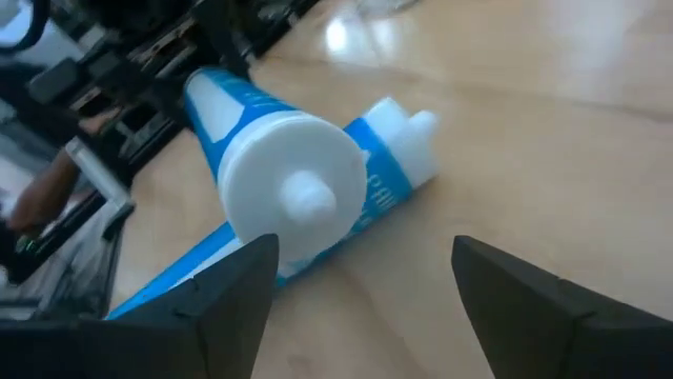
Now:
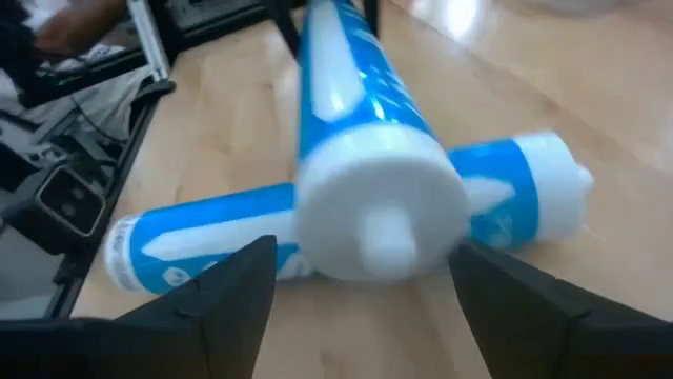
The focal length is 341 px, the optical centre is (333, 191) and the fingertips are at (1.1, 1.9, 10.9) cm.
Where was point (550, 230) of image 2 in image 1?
[414, 173]
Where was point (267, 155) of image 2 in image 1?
[215, 219]
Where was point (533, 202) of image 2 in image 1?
[387, 158]
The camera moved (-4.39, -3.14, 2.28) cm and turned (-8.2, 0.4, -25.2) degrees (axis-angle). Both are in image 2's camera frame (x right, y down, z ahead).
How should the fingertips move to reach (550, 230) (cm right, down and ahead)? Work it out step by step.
Same point in image 1: (414, 173)
Lens distortion: small
Without the rotation = (414, 173) rotated by (8.2, -0.4, 25.2) degrees = (423, 161)
Parallax in x = 423 - 550 = -127 px
Pixels from centre = 423 - 333 = 90 px
Depth = (focal length * move right - pixels from centre * move ahead) / parallax = (341 * (-4.39) - 90 * 2.28) / (-127) = (-1496.99 - 205.2) / (-127) = -1702.19 / (-127) = 13.4 cm
Right of the camera = (x - centre x) * depth / focal length = (550 - 333) * 13.4 / 341 = 8.5 cm
Down from the camera = (y - centre y) * depth / focal length = (230 - 191) * 13.4 / 341 = 1.5 cm
Offset = (right, down, depth) - fingertips = (8.5, 1.5, 13.4) - (1.1, 1.9, 10.9) = (7.4, -0.4, 2.5) cm
Would closing now pinch that exact spot? no
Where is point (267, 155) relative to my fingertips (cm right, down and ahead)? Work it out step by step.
Same point in image 1: (215, 219)
Lens distortion: small
Without the rotation = (215, 219) rotated by (8.2, -0.4, 25.2) degrees = (221, 118)
Parallax in x = 221 - 267 = -46 px
Pixels from centre = 221 - 333 = -112 px
Depth = (focal length * move right - pixels from centre * move ahead) / parallax = (341 * (-4.39) - (-112) * 2.28) / (-46) = (-1496.99 - (-255.36)) / (-46) = -1241.63 / (-46) = 27.0 cm
Right of the camera = (x - centre x) * depth / focal length = (267 - 333) * 27.0 / 341 = -5.2 cm
Down from the camera = (y - centre y) * depth / focal length = (155 - 191) * 27.0 / 341 = -2.9 cm
Offset = (right, down, depth) - fingertips = (-5.2, -2.9, 27.0) - (1.1, 1.9, 10.9) = (-6.3, -4.8, 16.1) cm
Would closing now pinch that exact spot? no
